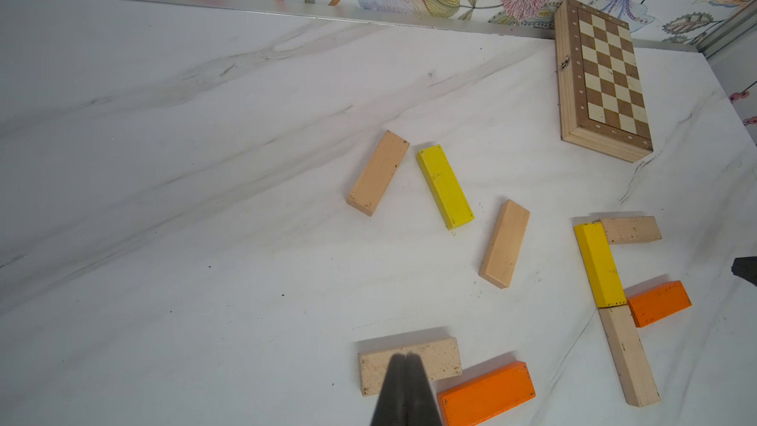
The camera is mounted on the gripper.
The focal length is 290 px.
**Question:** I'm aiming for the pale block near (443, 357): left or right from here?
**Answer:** I'm going with right.

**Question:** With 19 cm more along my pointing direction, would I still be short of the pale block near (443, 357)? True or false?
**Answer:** False.

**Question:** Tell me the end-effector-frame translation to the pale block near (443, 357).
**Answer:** Move the gripper 3.4 cm right, 13.6 cm down and 10.9 cm forward.

